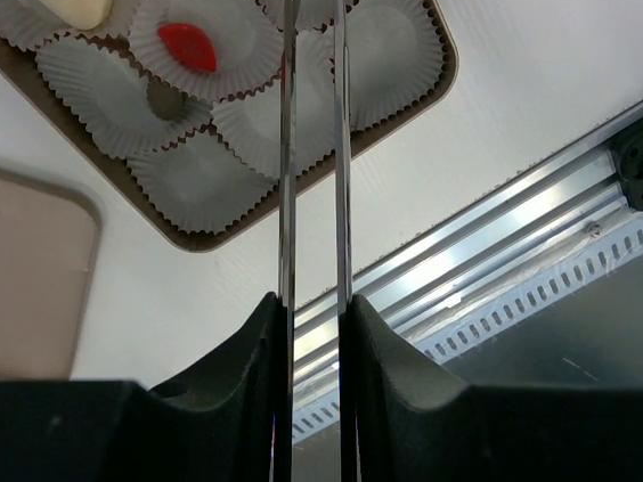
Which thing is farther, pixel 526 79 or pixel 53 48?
pixel 526 79

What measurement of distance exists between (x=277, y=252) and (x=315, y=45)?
14.6 cm

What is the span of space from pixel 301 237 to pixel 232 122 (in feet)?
0.334

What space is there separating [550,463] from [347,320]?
8.9cm

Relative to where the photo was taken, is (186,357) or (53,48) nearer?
(53,48)

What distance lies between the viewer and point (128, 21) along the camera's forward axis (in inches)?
8.71

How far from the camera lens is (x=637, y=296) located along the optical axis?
0.393 metres

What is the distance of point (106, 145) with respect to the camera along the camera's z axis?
0.237m

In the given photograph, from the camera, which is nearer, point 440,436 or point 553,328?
point 440,436

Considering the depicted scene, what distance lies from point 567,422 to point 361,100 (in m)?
0.252

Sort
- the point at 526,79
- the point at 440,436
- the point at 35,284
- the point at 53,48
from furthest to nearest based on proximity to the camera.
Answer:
1. the point at 35,284
2. the point at 526,79
3. the point at 53,48
4. the point at 440,436

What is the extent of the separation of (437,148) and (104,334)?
0.285 metres

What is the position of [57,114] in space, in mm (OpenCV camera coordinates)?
(-128, -61, 217)

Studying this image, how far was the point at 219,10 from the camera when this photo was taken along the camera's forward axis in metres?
0.245

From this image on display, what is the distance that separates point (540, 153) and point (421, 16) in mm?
142

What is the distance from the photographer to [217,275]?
332mm

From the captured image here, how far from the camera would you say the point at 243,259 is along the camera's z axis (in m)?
0.328

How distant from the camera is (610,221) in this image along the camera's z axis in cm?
34.9

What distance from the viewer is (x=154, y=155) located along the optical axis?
0.261 meters

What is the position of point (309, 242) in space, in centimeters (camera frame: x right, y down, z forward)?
(-0.9, 0.1, 32.7)

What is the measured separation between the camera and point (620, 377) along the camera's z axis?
17.44 inches

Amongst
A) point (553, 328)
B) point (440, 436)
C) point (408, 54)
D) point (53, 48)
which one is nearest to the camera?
point (440, 436)

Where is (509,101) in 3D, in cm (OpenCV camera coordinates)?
(12.3, -9.1, 29.4)
